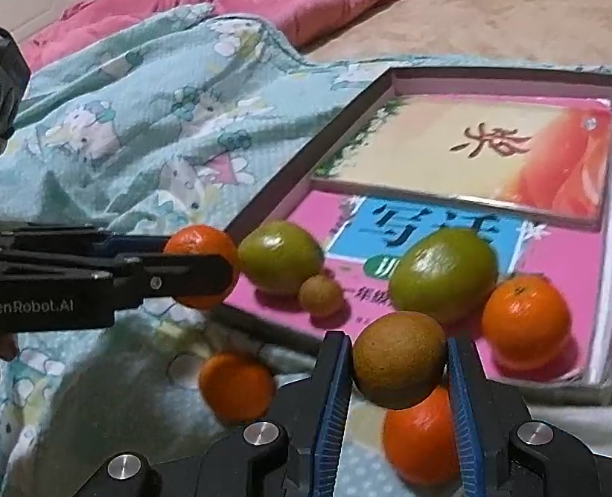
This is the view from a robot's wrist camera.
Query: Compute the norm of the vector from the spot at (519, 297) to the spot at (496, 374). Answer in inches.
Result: about 1.5 in
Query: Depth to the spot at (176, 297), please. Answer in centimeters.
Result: about 20.0 cm
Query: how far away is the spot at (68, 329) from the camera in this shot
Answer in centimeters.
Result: about 14.4 cm
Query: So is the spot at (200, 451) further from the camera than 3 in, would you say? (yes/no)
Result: yes
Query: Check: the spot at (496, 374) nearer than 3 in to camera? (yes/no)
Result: no
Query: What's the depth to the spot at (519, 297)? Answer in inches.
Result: about 6.7 in
